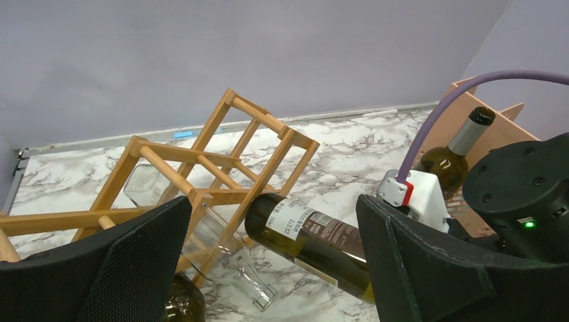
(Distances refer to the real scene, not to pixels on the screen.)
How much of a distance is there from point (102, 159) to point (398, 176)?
2.032ft

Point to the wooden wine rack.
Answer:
[221, 162]

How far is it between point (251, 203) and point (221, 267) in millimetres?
173

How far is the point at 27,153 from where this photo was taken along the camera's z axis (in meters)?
0.617

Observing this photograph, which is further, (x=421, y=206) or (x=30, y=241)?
(x=30, y=241)

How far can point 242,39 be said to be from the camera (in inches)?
23.66

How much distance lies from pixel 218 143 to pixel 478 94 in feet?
2.549

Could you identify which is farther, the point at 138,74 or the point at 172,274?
the point at 138,74

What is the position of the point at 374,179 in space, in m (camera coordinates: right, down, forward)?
(0.203, 0.035, 0.673)

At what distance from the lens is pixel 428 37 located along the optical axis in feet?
2.445

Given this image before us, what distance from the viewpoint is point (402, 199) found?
232 millimetres

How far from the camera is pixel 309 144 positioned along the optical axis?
474 millimetres

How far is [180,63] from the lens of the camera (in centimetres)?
59.9

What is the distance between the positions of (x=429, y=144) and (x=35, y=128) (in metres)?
0.795

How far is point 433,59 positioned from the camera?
0.807 metres

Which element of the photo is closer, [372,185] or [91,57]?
[91,57]

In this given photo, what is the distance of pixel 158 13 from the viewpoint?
1.701ft

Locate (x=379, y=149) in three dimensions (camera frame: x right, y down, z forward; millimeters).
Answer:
(237, -39, 747)

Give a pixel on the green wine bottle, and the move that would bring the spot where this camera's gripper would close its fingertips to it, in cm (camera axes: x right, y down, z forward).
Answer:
(305, 237), offset (2.9, 6.7, 19.1)
